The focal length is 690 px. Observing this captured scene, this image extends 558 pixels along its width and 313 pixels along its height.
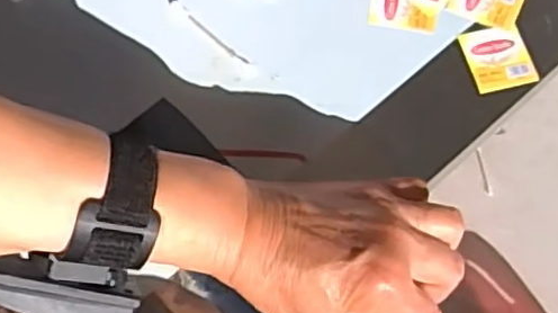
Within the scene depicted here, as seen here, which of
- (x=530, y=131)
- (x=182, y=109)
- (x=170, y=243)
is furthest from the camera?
(x=530, y=131)

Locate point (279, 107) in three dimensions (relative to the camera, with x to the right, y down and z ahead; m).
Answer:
(0.000, -0.030, 0.423)

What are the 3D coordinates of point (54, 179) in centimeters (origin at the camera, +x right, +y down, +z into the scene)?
(-8.9, 0.9, 27.2)

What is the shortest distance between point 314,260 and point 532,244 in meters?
0.634

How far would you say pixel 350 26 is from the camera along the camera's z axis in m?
0.444

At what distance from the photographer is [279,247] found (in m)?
0.318

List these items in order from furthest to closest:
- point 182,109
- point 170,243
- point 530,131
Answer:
point 530,131, point 182,109, point 170,243

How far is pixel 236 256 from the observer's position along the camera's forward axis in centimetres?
31.6

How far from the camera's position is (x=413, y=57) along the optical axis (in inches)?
17.12

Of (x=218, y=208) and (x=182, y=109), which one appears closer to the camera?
(x=218, y=208)

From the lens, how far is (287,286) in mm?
318

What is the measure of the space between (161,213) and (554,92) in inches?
30.40

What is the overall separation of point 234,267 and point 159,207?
4.8 cm

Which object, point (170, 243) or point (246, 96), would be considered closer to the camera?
point (170, 243)

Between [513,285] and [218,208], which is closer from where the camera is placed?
[218,208]

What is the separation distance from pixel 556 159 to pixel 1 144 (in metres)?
0.805

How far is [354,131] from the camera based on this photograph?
0.417 m

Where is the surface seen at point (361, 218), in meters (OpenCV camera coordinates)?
(0.040, 0.030, 0.328)

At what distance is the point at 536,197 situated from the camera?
2.934 feet

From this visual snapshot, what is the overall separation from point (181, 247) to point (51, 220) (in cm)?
5.9

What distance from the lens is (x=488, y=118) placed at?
420mm

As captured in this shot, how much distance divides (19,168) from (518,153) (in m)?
0.770

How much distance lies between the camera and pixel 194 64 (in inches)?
17.00
